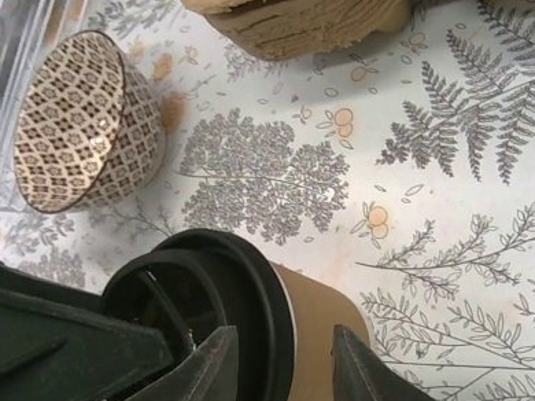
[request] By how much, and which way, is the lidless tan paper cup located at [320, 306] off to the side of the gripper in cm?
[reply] 1.4 centimeters right or so.
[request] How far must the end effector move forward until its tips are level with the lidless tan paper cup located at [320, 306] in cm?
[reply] 4.3 centimeters or so.
